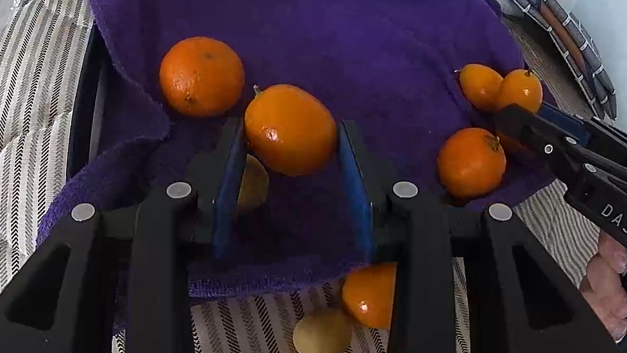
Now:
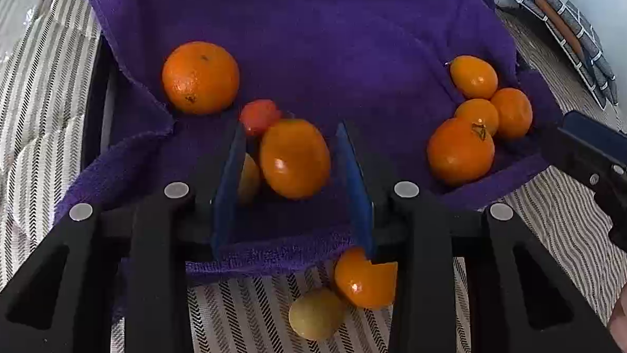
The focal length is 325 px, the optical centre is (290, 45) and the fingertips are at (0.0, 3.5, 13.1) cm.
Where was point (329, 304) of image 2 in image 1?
[336, 325]
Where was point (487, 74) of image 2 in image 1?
[496, 84]
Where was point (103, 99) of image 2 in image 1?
[94, 96]
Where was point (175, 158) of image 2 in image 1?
[171, 164]
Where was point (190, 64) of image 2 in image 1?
[191, 62]
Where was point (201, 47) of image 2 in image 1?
[204, 43]
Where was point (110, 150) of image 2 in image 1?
[100, 156]
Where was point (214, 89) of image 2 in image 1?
[217, 90]
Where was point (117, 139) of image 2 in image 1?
[109, 142]
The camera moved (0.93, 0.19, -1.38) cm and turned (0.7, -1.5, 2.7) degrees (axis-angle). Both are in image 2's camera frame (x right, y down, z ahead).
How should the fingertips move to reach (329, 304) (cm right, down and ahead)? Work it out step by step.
In image 1: (336, 325)
Lens distortion: too large to triangulate
Estimated depth ≈ 10.3 cm
Right of the camera ≈ 1.6 cm
Down from the camera ≈ 10.8 cm
Offset = (right, down, depth) - fingertips = (1.6, 10.8, 10.3) - (0.0, 3.5, 13.1) = (1.6, 7.3, -2.8) cm
Would the fingertips close on that exact spot? no
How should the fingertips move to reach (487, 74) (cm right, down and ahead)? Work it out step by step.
In image 1: (496, 84)
Lens distortion: too large to triangulate
Estimated depth ≈ 21.2 cm
Right of the camera ≈ 14.8 cm
Down from the camera ≈ 2.2 cm
Offset = (right, down, depth) - fingertips = (14.8, 2.2, 21.2) - (0.0, 3.5, 13.1) = (14.8, -1.3, 8.1) cm
Would the fingertips close on that exact spot? no
